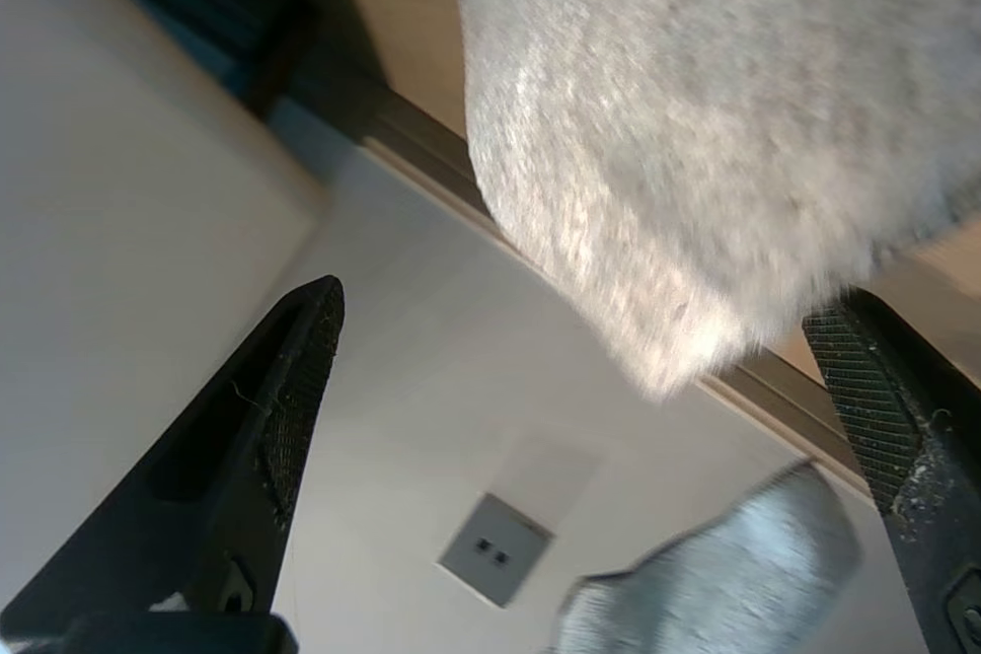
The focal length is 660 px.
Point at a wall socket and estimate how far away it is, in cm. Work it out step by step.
Position in the image: (491, 557)
Opposite edges: (471, 586), (520, 513)
Apparent size = √((520 - 471)² + (586 - 513)²) = 88 px
Real size ≈ 9.3 cm
Depth = focal length × real size / apparent size = 660 × 9.3 / 88 = 69.8 cm
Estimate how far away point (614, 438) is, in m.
0.708
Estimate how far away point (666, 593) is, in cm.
40.4
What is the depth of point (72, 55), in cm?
33.6
